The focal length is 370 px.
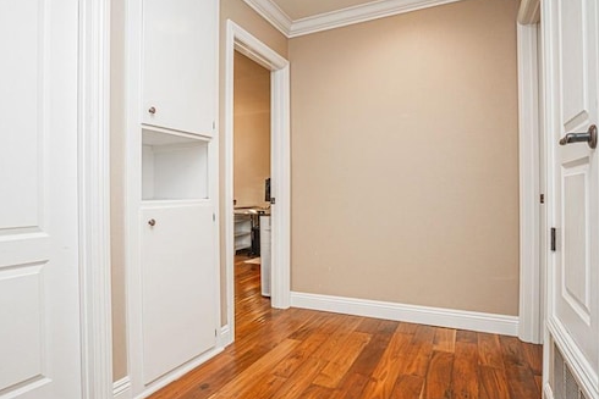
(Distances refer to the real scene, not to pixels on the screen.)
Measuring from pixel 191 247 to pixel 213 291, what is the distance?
361mm

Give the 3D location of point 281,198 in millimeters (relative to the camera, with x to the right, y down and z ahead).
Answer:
(-168, -12, 3334)

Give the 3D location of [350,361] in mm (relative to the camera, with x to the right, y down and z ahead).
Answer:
(292, 963, 2264)

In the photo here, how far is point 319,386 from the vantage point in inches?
77.0

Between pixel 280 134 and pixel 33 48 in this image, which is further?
pixel 280 134

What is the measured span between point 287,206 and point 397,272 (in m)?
1.06

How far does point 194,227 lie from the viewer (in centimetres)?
217

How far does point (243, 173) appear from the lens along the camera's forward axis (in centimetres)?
624

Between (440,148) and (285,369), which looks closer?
(285,369)

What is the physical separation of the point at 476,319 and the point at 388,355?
2.85ft

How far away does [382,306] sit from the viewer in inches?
122

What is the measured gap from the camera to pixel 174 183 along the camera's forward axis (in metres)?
2.39

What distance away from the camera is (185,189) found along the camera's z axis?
2.36 meters

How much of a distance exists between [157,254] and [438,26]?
8.55 feet

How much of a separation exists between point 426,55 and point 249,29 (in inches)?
53.6

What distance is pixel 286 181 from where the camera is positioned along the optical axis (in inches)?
132

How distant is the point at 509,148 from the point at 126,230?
2545 mm

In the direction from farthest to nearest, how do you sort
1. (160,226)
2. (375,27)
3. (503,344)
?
(375,27) → (503,344) → (160,226)

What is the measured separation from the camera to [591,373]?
1.13 metres

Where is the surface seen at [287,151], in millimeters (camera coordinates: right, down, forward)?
(-114, -428, 3349)

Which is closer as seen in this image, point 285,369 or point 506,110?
point 285,369

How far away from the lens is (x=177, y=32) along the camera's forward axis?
2.02 m

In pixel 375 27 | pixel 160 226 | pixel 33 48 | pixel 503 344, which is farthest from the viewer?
pixel 375 27
